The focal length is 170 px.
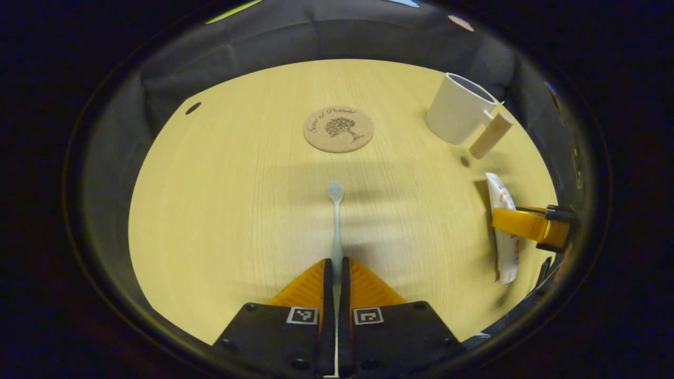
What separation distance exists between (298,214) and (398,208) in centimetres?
10.6

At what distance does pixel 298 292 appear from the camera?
8.5 cm

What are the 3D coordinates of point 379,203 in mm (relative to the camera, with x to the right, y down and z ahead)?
(44, 12, 172)

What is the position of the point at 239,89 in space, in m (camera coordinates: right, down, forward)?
(-0.229, -0.279, 0.271)

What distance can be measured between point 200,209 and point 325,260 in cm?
18.0

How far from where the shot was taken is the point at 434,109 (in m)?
0.183

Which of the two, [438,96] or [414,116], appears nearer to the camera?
[438,96]

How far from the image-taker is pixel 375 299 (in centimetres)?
7.7

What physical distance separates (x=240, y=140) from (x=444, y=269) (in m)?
0.327

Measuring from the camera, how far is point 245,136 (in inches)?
8.20

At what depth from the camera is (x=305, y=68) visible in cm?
28.9

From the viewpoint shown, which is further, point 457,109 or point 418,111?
point 418,111

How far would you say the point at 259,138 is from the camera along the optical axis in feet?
0.672

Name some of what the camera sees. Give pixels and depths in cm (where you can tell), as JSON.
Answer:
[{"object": "white cup", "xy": [459, 108], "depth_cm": 14.1}, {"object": "light wooden tabletop", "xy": [237, 211], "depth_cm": 16.9}, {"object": "toothpaste tube", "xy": [506, 256]}, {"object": "round cork coaster", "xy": [338, 129], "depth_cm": 20.0}, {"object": "pale blue toothbrush", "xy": [335, 220], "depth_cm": 16.4}]

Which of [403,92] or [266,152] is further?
[403,92]

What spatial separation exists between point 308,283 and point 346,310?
0.039 meters

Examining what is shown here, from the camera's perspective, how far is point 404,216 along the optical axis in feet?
0.549

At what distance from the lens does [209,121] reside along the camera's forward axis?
0.762ft
